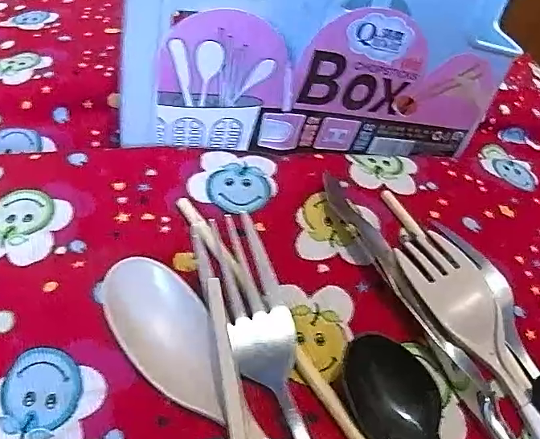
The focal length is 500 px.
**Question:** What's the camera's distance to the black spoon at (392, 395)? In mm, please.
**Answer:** 135 mm

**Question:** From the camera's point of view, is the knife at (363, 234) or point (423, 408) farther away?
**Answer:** The knife at (363, 234)

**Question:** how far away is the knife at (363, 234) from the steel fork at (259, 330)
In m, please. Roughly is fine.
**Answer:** 0.06 m

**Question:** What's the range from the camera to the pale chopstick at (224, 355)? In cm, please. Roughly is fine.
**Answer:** 14 cm

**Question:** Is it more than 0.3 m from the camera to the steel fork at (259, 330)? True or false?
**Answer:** False

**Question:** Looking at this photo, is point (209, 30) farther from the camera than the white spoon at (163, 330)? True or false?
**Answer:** True

